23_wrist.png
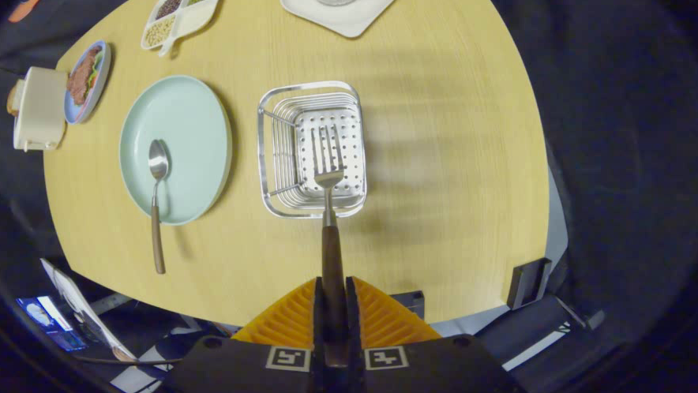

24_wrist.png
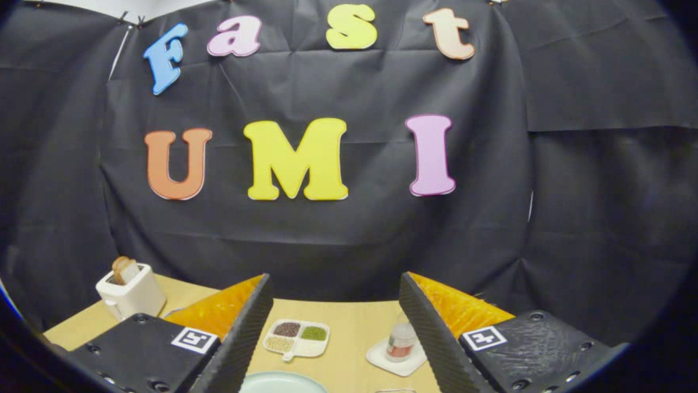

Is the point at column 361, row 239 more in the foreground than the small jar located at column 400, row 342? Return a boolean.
false
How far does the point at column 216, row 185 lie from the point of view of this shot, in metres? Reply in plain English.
About 0.768 m from the camera.
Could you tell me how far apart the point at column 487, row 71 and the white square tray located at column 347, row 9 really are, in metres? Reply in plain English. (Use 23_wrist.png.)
That's roughly 0.191 m.
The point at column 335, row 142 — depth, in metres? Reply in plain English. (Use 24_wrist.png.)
I'd say 0.764 m.
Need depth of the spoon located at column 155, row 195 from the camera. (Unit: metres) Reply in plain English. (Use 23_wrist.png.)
It's about 0.255 m away.
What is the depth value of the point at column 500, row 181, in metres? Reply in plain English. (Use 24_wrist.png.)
I'd say 0.773 m.
